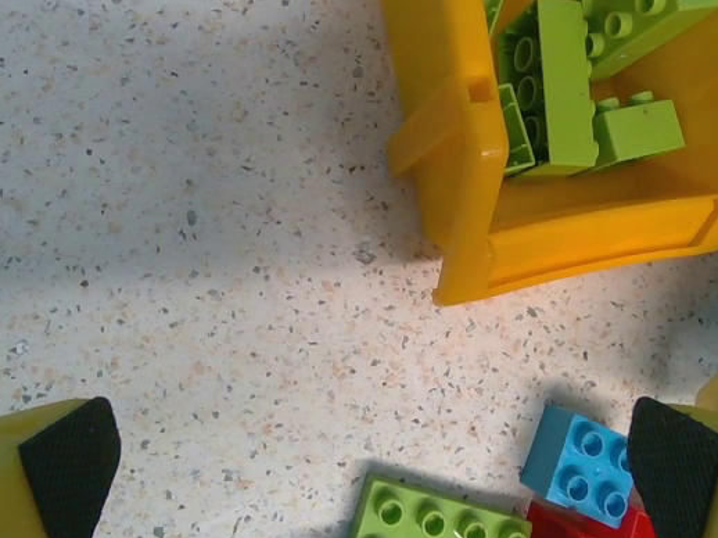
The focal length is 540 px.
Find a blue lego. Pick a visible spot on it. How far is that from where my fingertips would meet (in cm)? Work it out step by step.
Where the fingertips would meet: pixel (373, 430), depth ≈ 9.3 cm
Blue lego: pixel (577, 467), depth ≈ 19.1 cm
Ahead = object depth - fingertip depth = 19.1 - 9.3 = 9.8 cm
Right of the fingertips ≈ 7.4 cm
Down from the fingertips ≈ 5.0 cm
Total distance = √(ahead² + right² + down²) = √(9.8² + 7.4² + 5.0²) = 13.3 cm
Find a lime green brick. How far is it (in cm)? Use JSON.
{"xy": [542, 60], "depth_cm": 19.3}
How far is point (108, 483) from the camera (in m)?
0.09
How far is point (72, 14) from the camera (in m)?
0.19
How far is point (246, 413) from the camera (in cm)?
18.7
